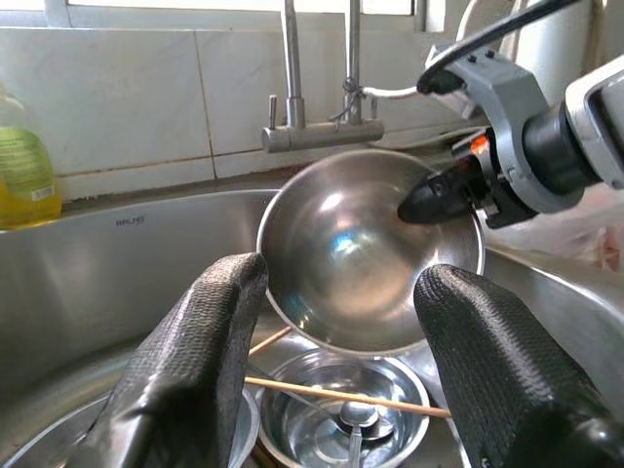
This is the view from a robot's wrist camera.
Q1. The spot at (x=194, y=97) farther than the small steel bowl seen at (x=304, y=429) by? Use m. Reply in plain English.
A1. The spot at (x=194, y=97) is 0.144 meters farther back.

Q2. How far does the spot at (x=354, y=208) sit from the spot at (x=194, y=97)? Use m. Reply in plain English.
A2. They're about 0.315 meters apart.

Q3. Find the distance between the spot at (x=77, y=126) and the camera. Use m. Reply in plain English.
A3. That's 0.453 meters.

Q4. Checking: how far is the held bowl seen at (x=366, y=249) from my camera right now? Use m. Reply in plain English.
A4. Approximately 0.295 meters.

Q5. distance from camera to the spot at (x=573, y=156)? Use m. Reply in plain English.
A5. It's 0.201 meters away.

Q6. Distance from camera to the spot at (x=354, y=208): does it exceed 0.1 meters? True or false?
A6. true

